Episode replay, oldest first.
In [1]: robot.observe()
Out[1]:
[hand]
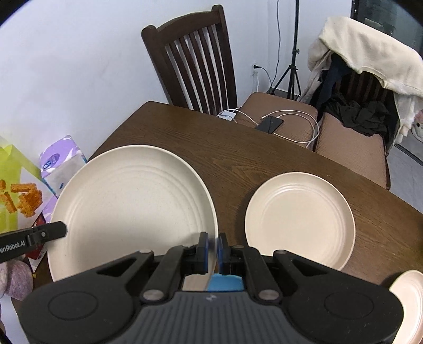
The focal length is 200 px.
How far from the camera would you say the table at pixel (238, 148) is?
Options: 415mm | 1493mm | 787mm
415mm
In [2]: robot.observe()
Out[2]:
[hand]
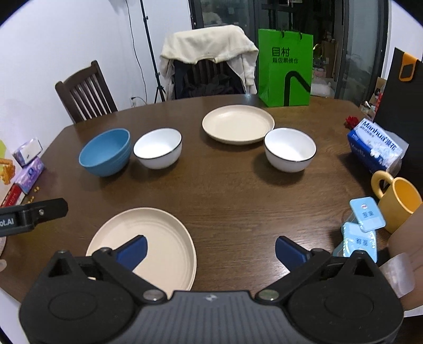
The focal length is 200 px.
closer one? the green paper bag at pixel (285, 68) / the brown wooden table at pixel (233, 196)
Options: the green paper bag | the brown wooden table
the brown wooden table
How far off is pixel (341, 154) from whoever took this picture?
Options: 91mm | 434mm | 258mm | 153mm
434mm
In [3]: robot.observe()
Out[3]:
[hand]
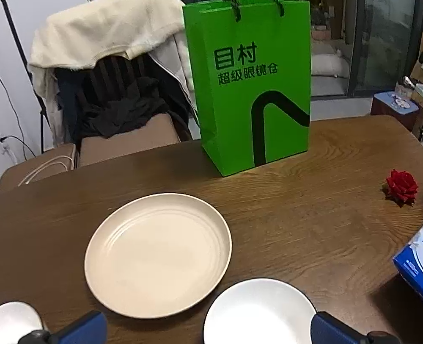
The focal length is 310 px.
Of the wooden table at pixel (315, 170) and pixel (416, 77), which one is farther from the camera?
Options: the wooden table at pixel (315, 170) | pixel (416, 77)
pixel (416, 77)
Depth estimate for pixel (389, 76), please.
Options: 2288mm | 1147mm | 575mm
2288mm
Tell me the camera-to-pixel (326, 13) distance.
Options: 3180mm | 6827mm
3180mm
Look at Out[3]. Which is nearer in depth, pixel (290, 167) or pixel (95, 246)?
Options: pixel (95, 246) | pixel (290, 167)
pixel (95, 246)
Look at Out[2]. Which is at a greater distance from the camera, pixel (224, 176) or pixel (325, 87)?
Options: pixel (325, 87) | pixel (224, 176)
pixel (325, 87)
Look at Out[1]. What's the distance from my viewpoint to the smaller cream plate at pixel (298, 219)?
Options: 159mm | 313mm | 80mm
313mm
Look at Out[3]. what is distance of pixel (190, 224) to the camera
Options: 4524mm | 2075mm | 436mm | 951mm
436mm
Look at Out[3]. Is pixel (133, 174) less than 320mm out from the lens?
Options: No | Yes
No
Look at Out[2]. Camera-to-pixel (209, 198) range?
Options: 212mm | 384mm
384mm
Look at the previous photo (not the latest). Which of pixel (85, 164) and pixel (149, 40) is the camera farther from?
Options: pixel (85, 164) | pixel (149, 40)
pixel (149, 40)
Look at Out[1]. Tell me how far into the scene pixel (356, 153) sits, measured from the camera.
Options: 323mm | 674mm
674mm
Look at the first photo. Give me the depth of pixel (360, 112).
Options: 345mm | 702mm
702mm
